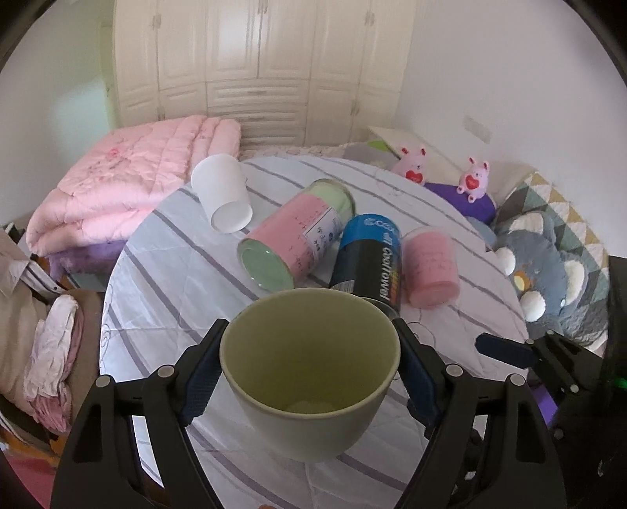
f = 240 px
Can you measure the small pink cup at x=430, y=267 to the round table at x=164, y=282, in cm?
26.8 cm
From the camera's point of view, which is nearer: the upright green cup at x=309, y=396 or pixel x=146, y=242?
the upright green cup at x=309, y=396
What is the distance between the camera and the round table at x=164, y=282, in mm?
222 mm
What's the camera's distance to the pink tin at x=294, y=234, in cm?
20.4 cm
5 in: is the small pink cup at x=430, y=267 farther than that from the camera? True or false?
true
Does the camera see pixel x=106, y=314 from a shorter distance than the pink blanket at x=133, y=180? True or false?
true
